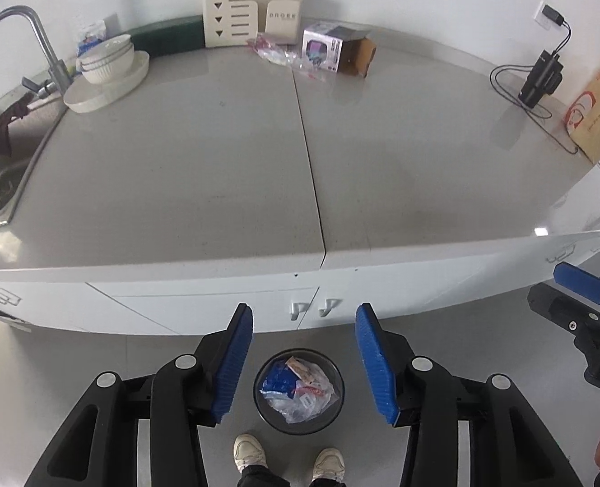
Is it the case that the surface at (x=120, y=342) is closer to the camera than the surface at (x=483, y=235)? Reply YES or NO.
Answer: NO.
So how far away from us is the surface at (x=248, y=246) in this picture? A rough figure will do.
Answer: About 284 mm.
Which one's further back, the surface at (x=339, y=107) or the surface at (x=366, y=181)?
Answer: The surface at (x=339, y=107).
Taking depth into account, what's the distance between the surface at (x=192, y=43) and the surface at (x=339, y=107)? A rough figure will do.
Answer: About 378 mm.
